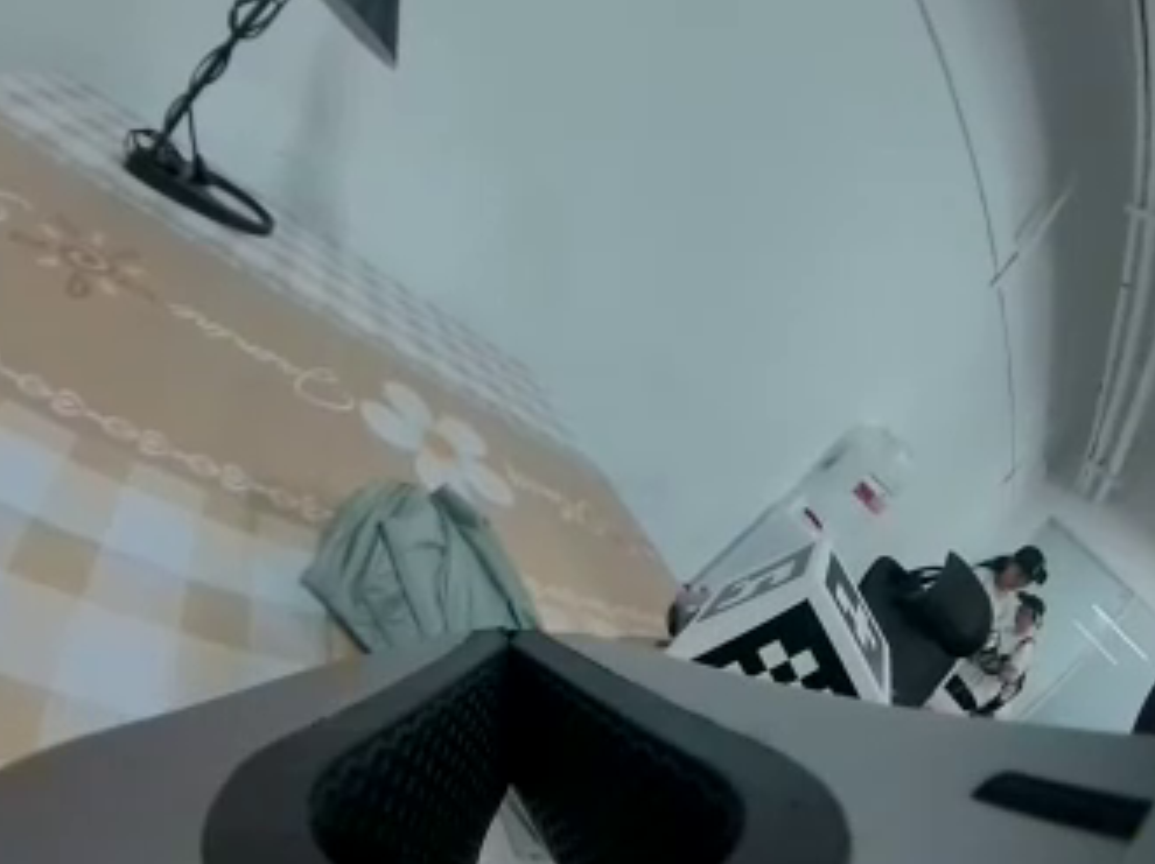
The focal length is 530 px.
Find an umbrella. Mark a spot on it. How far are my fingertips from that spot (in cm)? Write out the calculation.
Where the fingertips would meet: at (539, 604), depth ≈ 11.0 cm
Umbrella: at (414, 561), depth ≈ 25.4 cm
Ahead = object depth − fingertip depth = 25.4 − 11.0 = 14.4 cm
Right of the fingertips ≈ -5.2 cm
Down from the fingertips ≈ 4.7 cm
Distance = √(ahead² + right² + down²) = √(14.4² + (-5.2)² + 4.7²) = 16.0 cm
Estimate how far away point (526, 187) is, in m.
0.95
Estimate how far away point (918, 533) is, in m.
2.25
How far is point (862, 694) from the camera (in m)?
0.15
